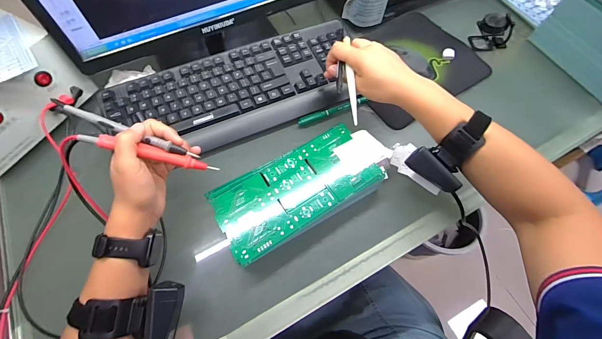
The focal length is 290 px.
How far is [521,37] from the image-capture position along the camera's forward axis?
620 millimetres

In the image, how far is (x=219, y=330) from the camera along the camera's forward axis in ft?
1.151

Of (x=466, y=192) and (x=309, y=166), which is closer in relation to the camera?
(x=309, y=166)

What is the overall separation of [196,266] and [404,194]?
311mm

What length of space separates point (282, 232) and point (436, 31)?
1.722 feet

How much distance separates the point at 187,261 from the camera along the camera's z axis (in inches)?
15.18

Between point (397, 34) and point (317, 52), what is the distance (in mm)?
192

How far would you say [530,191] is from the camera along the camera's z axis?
1.043ft

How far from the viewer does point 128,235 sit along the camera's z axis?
0.303 m

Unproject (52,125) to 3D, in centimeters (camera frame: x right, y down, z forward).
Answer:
(-39.4, -7.0, 45.8)

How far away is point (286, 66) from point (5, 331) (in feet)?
1.696

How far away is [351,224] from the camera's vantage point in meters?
0.412

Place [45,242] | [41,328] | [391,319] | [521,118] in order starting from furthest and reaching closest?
[521,118] > [391,319] > [45,242] > [41,328]

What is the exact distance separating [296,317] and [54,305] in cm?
31.3

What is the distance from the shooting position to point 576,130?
0.482m

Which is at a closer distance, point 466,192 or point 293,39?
point 466,192

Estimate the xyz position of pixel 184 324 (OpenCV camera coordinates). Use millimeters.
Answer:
(-143, 190, 351)

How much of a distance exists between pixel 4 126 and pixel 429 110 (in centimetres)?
57.7

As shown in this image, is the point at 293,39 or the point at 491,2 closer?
the point at 293,39

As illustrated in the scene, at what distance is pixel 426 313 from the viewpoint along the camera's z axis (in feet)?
1.896

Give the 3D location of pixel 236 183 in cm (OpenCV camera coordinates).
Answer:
(-8.6, 1.9, 38.9)

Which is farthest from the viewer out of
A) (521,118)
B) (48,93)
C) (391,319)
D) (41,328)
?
(521,118)

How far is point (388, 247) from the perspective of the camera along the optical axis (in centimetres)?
39.9
